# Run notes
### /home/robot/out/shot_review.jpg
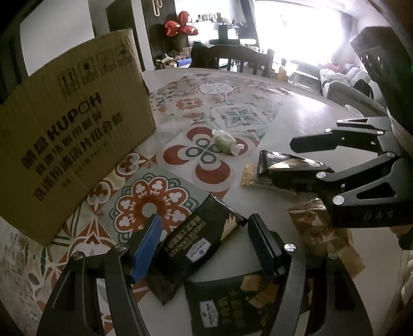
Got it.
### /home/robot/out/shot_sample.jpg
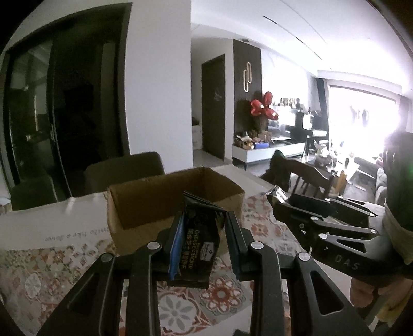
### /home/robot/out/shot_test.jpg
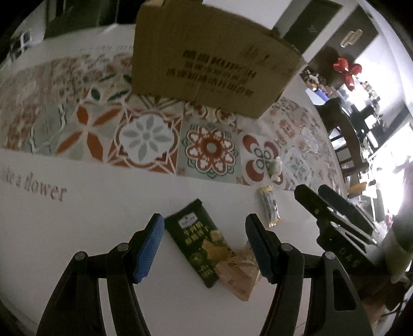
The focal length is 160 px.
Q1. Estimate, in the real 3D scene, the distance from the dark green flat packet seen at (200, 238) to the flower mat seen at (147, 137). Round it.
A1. About 14 cm

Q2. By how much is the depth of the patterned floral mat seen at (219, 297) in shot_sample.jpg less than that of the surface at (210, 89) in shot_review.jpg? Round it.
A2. 8 cm

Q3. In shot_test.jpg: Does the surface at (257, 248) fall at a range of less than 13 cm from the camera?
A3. Yes

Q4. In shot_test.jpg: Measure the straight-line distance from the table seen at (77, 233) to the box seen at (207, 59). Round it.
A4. About 26 cm

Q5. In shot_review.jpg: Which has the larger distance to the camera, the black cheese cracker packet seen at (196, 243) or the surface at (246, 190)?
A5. The surface at (246, 190)

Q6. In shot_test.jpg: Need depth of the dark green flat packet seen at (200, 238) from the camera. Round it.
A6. About 16 cm

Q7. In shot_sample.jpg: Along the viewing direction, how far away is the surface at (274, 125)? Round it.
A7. About 293 cm

